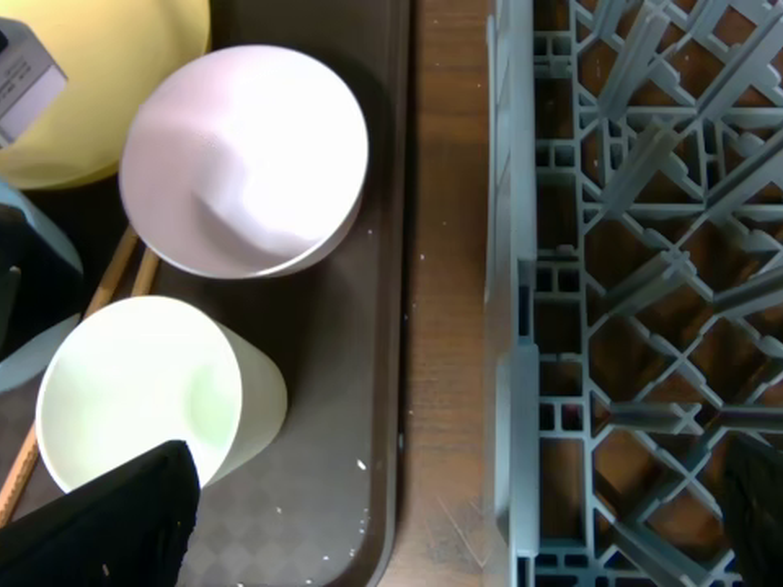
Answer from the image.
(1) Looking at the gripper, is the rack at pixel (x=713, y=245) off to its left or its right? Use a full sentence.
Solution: To reach the rack at pixel (x=713, y=245), the hand has to go right.
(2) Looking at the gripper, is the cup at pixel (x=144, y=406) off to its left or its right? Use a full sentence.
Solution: To reach the cup at pixel (x=144, y=406), the hand has to go left.
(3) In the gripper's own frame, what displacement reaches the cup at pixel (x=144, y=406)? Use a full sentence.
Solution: Measured from the fingertips in the gripper's own frame, the cup at pixel (x=144, y=406) lies 5.1 inches left, 2.6 inches down and 4.3 inches forward.
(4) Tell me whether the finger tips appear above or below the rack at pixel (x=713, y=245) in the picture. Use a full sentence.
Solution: In the picture, the finger tips are below the rack at pixel (x=713, y=245).
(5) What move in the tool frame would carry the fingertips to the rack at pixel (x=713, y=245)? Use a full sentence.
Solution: The fingertips will meet the rack at pixel (x=713, y=245) after a gripper-frame move of 5.4 inches right, 0.8 inches down and 7.4 inches forward.
